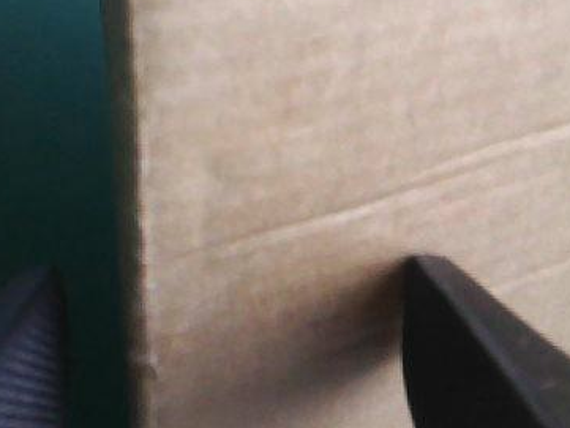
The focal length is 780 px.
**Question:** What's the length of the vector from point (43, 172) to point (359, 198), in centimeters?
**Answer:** 16cm

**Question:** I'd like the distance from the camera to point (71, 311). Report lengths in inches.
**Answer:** 10in

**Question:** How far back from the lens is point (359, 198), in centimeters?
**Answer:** 11cm

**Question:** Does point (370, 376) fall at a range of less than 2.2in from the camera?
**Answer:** No

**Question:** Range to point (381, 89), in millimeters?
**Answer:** 104mm

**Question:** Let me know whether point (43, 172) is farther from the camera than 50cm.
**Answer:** No

